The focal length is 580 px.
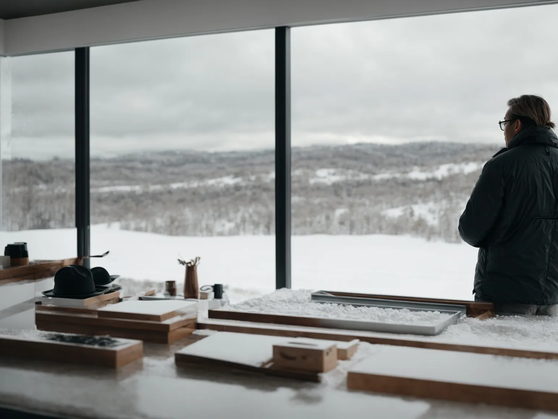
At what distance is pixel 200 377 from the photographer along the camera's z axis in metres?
1.37

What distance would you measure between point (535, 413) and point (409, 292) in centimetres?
292

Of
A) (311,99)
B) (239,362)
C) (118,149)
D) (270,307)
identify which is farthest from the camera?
(118,149)

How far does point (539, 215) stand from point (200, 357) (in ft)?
5.10

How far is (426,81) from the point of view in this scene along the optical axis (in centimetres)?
381

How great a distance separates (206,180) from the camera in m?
4.71

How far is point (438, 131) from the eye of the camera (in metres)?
3.80

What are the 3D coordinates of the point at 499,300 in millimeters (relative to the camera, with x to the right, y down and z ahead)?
(899, 369, 2313)

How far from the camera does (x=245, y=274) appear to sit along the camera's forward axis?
14.9 ft

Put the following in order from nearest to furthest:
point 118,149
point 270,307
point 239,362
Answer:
point 239,362 → point 270,307 → point 118,149

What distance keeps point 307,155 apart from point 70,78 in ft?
7.82

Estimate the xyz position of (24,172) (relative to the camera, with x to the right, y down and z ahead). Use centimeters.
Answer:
(-232, -34, 545)

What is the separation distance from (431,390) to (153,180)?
4.00 metres

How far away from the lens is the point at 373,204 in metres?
4.09

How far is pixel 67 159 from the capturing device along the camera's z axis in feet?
17.2

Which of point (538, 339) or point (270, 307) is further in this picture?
point (270, 307)

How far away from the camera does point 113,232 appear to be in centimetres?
509

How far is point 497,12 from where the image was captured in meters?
3.56

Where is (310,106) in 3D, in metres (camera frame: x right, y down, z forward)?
(0.23, -0.75, 4.20)

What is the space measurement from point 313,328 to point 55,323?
86cm

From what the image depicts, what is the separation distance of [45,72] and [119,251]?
1751 millimetres

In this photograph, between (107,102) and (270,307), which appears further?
(107,102)

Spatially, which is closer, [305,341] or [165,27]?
[305,341]
